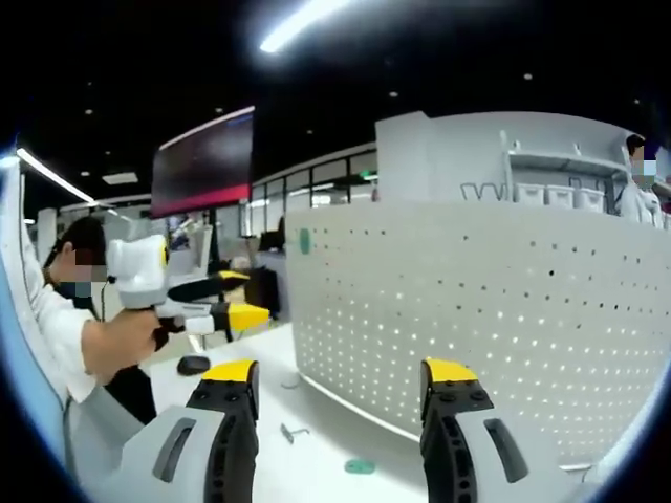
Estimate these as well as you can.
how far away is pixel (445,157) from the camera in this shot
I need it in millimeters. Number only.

2350

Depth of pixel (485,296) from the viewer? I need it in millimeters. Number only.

196

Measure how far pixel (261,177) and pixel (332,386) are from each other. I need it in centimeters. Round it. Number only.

550

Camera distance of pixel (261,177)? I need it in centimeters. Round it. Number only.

501

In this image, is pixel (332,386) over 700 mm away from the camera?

no

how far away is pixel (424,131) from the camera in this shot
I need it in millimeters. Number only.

2326

